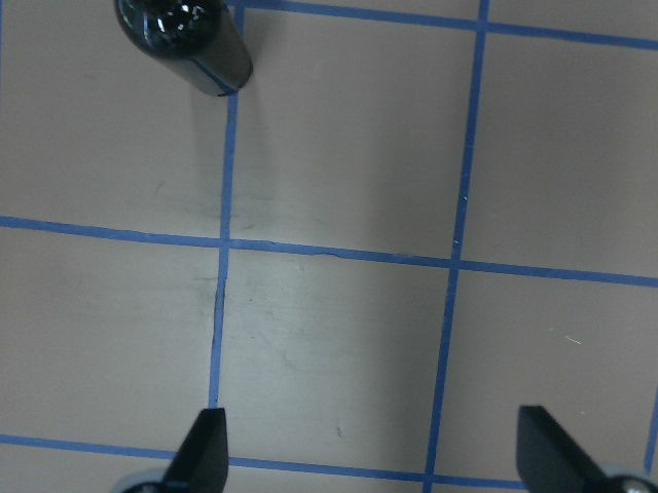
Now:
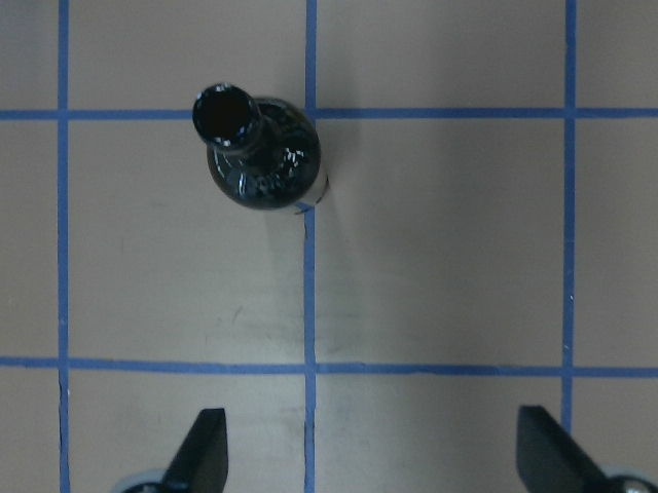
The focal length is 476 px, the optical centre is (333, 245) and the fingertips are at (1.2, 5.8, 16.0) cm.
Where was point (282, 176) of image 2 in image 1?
[183, 27]
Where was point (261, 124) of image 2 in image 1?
out of view
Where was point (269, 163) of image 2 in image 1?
[166, 5]
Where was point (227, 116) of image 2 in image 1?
out of view
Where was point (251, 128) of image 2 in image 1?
out of view
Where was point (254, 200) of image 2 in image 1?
[160, 50]
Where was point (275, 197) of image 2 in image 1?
[177, 47]
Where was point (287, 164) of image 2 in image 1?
[186, 14]
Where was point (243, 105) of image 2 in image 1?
out of view
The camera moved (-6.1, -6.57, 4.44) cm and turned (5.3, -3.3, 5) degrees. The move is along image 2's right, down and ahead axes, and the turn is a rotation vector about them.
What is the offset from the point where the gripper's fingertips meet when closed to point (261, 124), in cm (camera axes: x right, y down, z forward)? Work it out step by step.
Match in image 1: out of view, so can't triangulate
Depth by eye ~ 21.3 cm
Right of the camera = (x - centre x) * depth / focal length = (261 - 333) * 21.3 / 476 = -3.2 cm
Down from the camera = (y - centre y) * depth / focal length = (124 - 245) * 21.3 / 476 = -5.4 cm
Offset = (right, down, depth) - fingertips = (-3.2, -5.4, 21.3) - (1.2, 5.8, 16.0) = (-4.4, -11.2, 5.3) cm
Would closing now pinch that exact spot? no
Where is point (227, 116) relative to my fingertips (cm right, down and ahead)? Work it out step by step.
Match in image 1: out of view, so can't triangulate
Depth by eye ~ 20.2 cm
Right of the camera = (x - centre x) * depth / focal length = (227 - 333) * 20.2 / 476 = -4.5 cm
Down from the camera = (y - centre y) * depth / focal length = (116 - 245) * 20.2 / 476 = -5.5 cm
Offset = (right, down, depth) - fingertips = (-4.5, -5.5, 20.2) - (1.2, 5.8, 16.0) = (-5.7, -11.3, 4.2) cm
Would closing now pinch that exact spot? no
